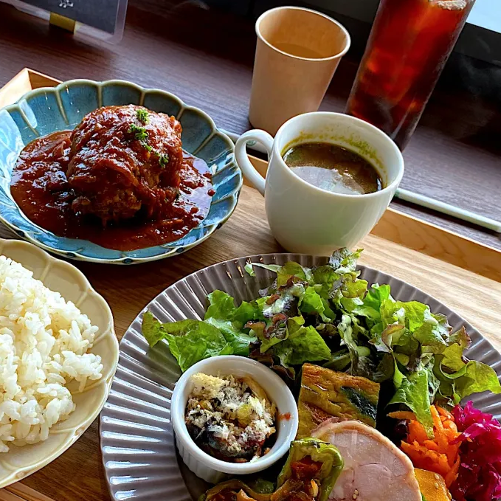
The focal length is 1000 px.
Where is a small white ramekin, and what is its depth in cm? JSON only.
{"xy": [273, 392], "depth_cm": 54.5}
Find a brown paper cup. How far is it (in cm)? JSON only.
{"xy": [293, 64], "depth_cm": 69.3}
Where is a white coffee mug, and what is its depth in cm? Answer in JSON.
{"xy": [313, 203], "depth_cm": 59.5}
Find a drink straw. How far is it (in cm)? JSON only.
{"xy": [432, 204], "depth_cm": 72.5}
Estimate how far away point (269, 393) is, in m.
0.546
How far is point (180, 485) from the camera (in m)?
0.525
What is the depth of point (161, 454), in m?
0.532
